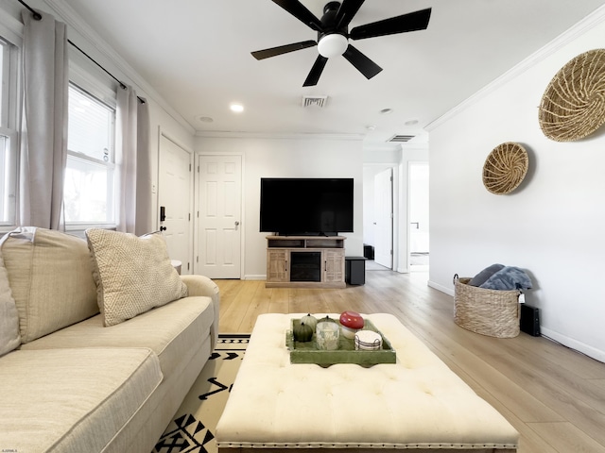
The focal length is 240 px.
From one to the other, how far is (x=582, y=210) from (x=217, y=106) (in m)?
3.69

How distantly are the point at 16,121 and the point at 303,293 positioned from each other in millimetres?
2939

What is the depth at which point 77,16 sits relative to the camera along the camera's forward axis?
176cm

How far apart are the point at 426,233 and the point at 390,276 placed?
408 cm

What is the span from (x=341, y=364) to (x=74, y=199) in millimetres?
2374

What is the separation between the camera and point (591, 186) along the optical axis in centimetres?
176

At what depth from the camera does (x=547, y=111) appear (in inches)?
77.2

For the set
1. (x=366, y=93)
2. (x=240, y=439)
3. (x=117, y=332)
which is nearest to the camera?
(x=240, y=439)

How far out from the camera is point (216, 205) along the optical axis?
3967 millimetres

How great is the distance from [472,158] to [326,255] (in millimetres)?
2169

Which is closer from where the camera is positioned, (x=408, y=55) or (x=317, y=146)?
(x=408, y=55)

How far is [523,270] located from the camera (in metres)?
2.20

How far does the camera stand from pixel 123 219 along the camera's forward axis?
7.25ft

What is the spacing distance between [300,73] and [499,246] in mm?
2661

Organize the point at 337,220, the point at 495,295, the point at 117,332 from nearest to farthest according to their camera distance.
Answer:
1. the point at 117,332
2. the point at 495,295
3. the point at 337,220

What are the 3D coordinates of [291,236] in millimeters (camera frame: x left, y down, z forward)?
(166, 151, 3693)

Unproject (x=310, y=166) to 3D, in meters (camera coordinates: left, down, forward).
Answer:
(-0.13, -1.00, 4.02)

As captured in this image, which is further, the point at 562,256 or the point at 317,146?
the point at 317,146

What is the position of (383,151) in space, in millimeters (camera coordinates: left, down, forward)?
(-1629, -1515, 4887)

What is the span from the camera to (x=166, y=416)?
3.24ft

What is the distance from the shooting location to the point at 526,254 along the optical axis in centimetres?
220

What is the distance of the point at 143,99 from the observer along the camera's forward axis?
2434 millimetres

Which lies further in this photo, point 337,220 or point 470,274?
point 337,220
